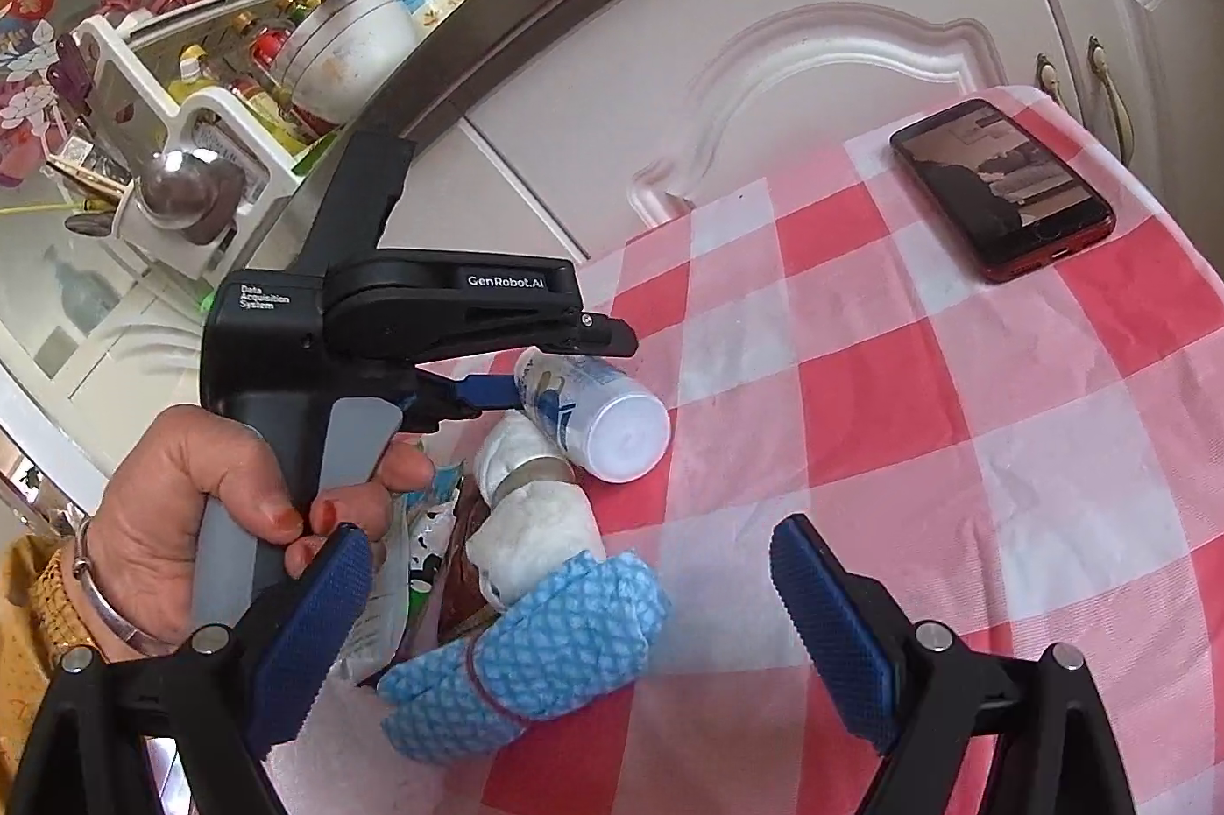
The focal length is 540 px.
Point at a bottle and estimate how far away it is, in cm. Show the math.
Location: (604, 421)
Edges: (563, 450), (616, 369)
Size in pixels = sqrt((616 - 563)^2 + (450 - 369)^2) = 97 px
True size ≈ 4.0 cm
Distance from the camera = focal length * true size / size in pixels = 540 * 4.0 / 97 = 22.3 cm
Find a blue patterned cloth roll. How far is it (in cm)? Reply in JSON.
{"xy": [580, 635], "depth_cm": 14.5}
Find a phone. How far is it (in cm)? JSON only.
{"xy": [984, 185], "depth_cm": 16.7}
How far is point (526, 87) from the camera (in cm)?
32.9
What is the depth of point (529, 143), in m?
0.36
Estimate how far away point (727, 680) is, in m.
0.13
